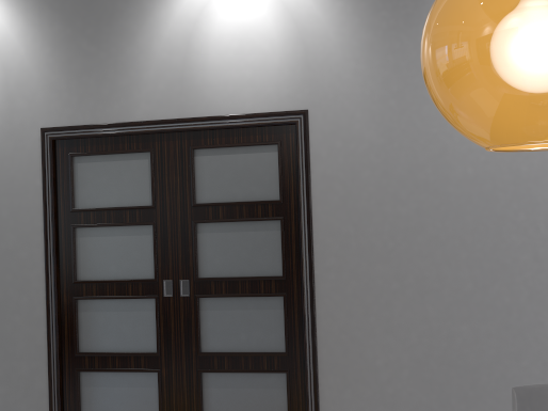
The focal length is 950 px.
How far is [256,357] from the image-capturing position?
565cm

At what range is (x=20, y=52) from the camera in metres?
6.11

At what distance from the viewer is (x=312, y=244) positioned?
5.51 meters

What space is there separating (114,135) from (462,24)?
15.7 feet

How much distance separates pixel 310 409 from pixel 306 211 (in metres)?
1.15

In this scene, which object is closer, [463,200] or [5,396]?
[463,200]

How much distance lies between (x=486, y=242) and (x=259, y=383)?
159cm

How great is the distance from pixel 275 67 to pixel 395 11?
0.78 metres

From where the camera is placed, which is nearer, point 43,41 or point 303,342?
point 303,342

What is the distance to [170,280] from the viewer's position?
582 cm

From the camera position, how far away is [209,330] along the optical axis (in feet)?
18.9

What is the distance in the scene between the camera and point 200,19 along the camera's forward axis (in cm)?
574

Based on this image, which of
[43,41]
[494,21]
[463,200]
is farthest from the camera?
[43,41]

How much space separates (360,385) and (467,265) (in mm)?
929

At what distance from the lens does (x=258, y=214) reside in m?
5.64

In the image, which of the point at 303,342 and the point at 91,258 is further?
the point at 91,258

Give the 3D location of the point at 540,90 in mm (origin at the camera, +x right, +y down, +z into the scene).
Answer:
(358, -155, 1254)

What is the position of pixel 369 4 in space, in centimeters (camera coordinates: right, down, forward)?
(55, -116, 542)

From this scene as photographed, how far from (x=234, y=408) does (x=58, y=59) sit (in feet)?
7.99

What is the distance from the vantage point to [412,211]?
5.34 meters

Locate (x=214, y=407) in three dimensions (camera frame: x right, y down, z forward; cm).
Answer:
(-35, 121, 575)

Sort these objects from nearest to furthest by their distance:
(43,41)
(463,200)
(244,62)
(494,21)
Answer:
(494,21) < (463,200) < (244,62) < (43,41)

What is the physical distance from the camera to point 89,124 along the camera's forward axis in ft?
19.6
